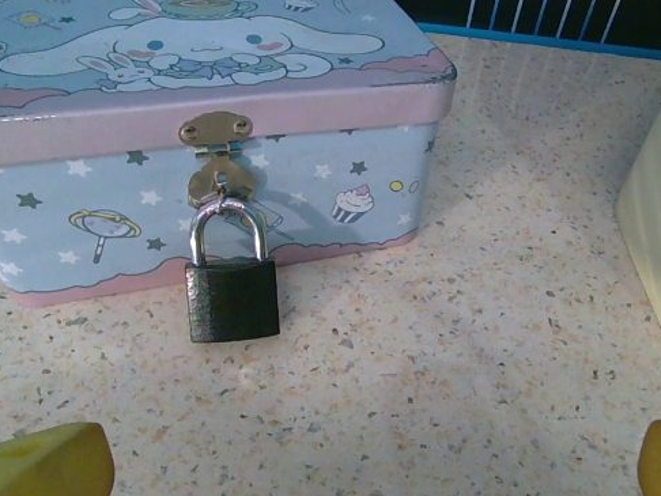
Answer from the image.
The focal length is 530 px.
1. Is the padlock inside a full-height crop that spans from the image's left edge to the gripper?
yes
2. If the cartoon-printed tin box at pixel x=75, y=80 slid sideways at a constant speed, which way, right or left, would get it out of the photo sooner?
left
